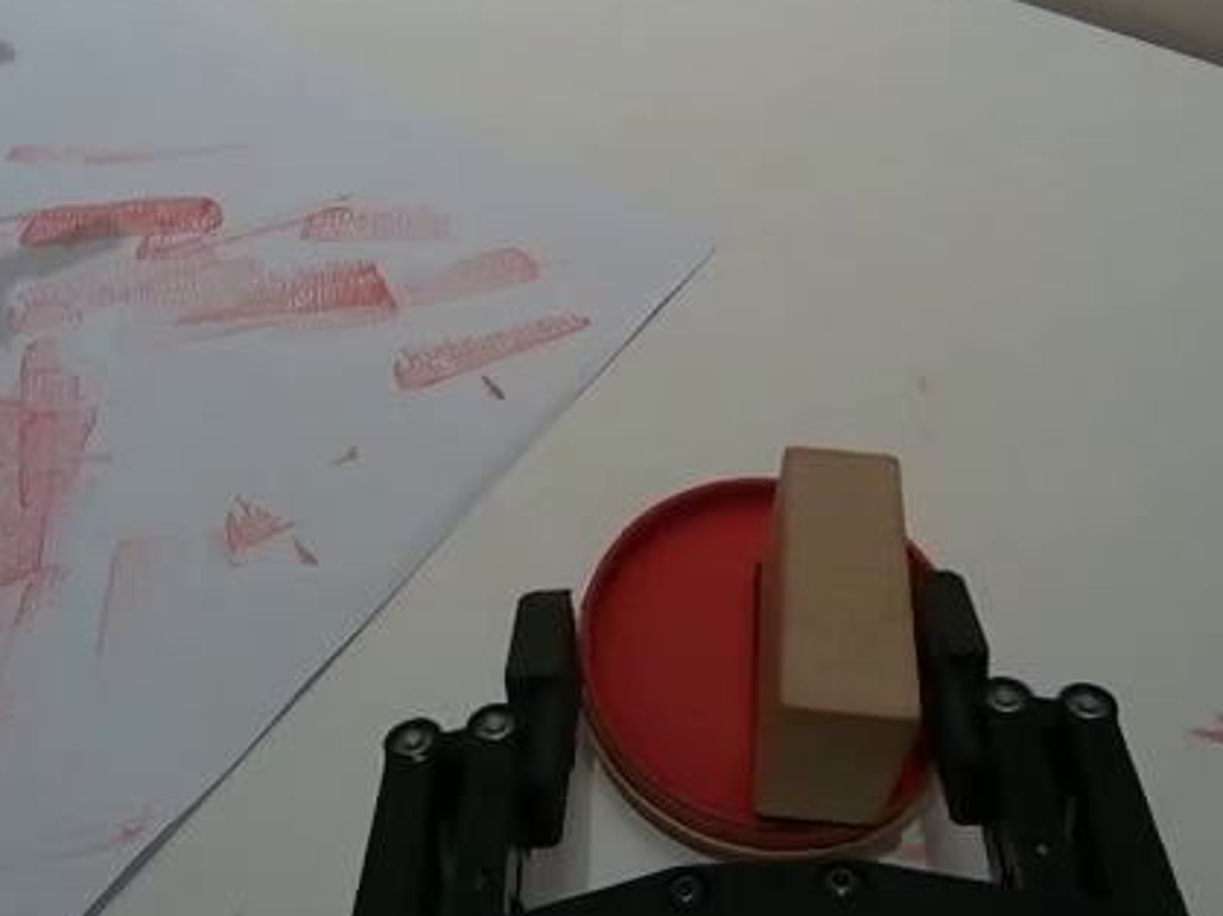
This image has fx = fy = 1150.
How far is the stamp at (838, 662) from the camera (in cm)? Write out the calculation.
Real size ≈ 5.3 cm
Endpoints: (835, 823), (844, 450)
Size in pixels = √((844 - 835)² + (823 - 450)²) = 373 px
Distance = focal length × real size / size in pixels = 1150 × 5.3 / 373 = 16.3 cm
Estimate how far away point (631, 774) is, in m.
0.17
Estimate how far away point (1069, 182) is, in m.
0.30
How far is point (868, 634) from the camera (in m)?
0.16
